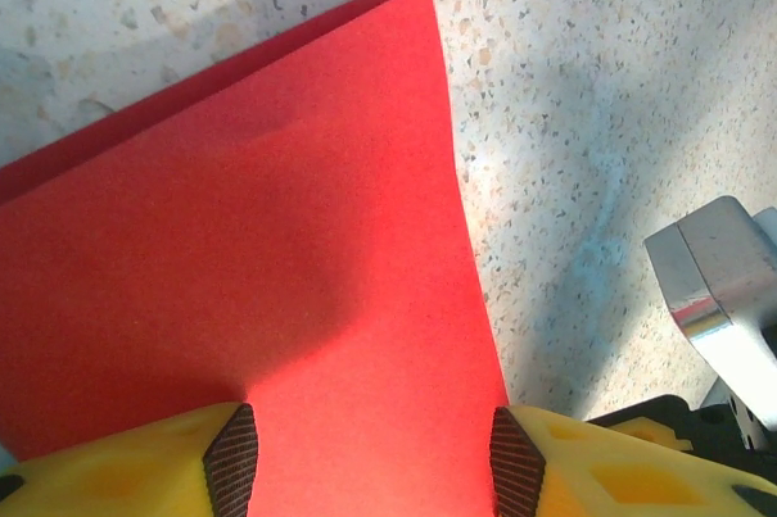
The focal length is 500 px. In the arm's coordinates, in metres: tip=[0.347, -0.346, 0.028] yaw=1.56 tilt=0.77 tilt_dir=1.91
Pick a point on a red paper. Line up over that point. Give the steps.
Red paper: pixel (265, 252)
Going straight down, the gripper lands at: (318, 393)
Error right in the image: about -0.011 m
Error up in the image: about 0.033 m
Image right, in the arm's axes = (cos(yaw), sin(yaw)) = (cos(1.56), sin(1.56)) = (0.011, 1.000)
Image up, in the arm's axes = (-sin(yaw), cos(yaw)) = (-1.000, 0.011)
Move = error right * image right + error up * image up = -0.011 * (0.011, 1.000) + 0.033 * (-1.000, 0.011) = (-0.033, -0.011) m
Target = tip + move = (0.347, -0.346) + (-0.033, -0.011) = (0.314, -0.357) m
Distance to move = sqrt((-0.033)^2 + (-0.011)^2) = 0.035 m
Lined up already (within 0.02 m)? 0.035 >= 0.02, so no
